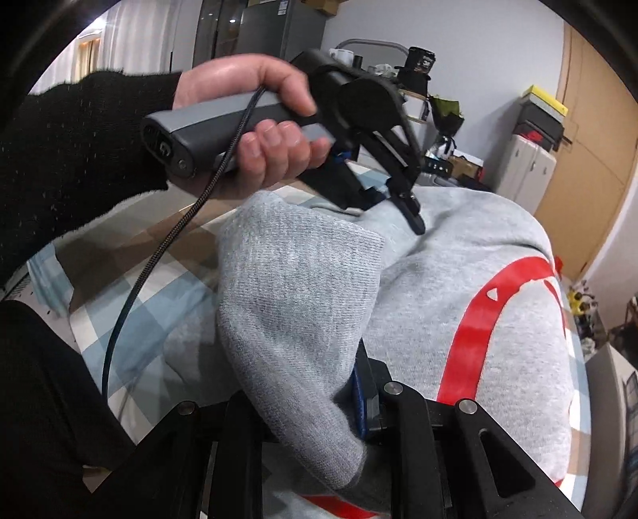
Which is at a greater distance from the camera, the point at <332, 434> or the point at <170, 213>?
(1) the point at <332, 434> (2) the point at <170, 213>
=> 2
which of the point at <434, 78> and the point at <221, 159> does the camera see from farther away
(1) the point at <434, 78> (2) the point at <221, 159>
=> 1
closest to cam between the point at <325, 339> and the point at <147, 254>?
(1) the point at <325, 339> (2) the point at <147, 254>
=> 1
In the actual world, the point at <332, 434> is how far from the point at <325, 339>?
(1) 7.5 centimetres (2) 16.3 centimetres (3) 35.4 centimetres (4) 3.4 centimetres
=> 4
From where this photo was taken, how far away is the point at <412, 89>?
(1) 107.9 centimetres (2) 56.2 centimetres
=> 1
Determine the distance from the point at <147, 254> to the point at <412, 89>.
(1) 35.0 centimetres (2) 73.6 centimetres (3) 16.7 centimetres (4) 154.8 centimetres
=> 4
